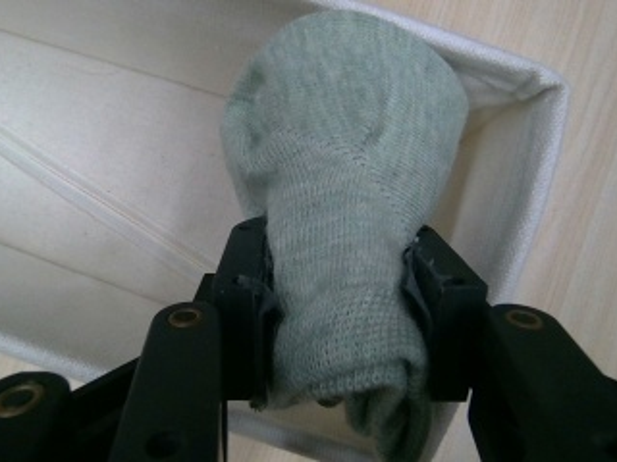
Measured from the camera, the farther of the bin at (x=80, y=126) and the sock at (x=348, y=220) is the bin.
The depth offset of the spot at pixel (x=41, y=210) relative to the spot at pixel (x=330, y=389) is 0.113 meters.
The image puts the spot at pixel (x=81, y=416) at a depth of 0.062 meters.
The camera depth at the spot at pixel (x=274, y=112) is 0.099 meters.
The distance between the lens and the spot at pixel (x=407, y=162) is 0.096 meters.
